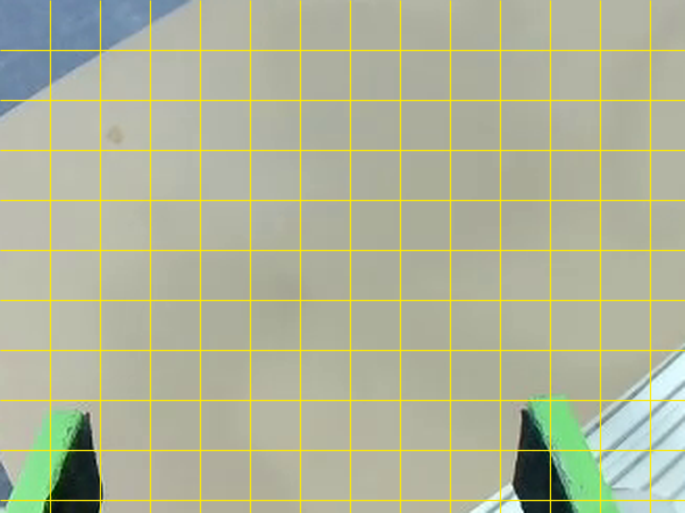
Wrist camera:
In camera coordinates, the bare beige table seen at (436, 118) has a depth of 74.5 cm.
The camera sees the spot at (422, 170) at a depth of 72.8 cm.
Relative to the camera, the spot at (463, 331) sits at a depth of 67.8 cm.
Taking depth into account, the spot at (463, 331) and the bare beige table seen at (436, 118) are 21.6 cm apart.
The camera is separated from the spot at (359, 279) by 69.7 cm.
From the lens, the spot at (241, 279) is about 69.9 cm away.
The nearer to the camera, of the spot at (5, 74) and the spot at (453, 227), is the spot at (453, 227).
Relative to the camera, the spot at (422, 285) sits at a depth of 69.2 cm.
